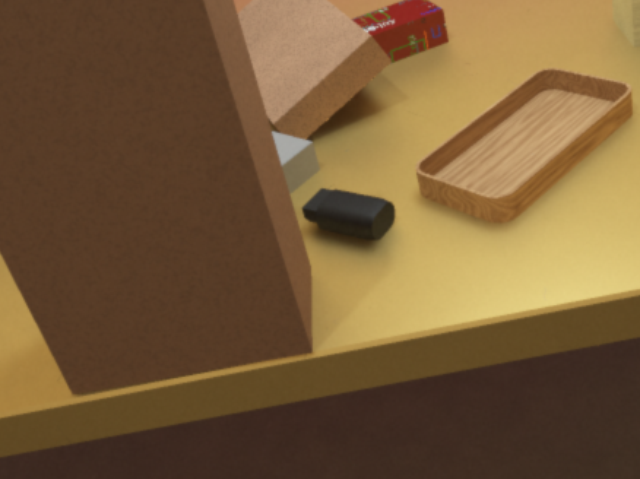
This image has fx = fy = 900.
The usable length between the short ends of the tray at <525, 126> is 130 mm.
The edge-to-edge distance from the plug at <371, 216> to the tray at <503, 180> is 24 mm.
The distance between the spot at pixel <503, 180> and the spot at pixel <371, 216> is 82 mm.
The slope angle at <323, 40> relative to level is 25 degrees.
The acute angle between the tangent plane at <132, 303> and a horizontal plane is 90 degrees.
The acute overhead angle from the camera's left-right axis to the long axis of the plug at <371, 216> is 34 degrees.
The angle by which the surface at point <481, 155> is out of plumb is 90 degrees.
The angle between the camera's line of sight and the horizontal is 35 degrees.
